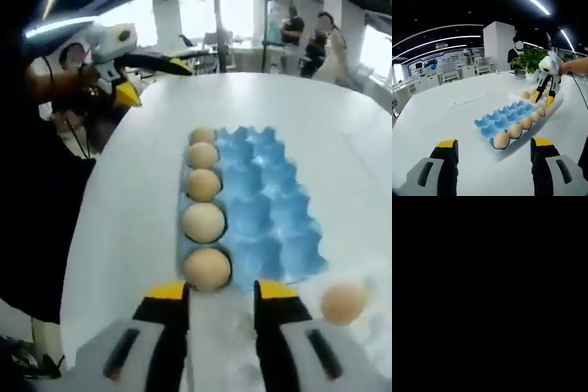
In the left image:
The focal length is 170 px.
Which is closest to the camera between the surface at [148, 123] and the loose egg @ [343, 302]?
loose egg @ [343, 302]
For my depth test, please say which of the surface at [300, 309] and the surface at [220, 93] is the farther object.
surface at [220, 93]
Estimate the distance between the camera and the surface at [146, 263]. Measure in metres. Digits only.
0.194
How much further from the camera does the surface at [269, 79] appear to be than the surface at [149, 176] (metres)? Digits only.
0.231
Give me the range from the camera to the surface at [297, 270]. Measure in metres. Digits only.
0.128
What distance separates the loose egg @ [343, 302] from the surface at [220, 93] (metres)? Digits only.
0.542
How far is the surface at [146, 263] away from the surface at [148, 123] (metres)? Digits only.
0.337
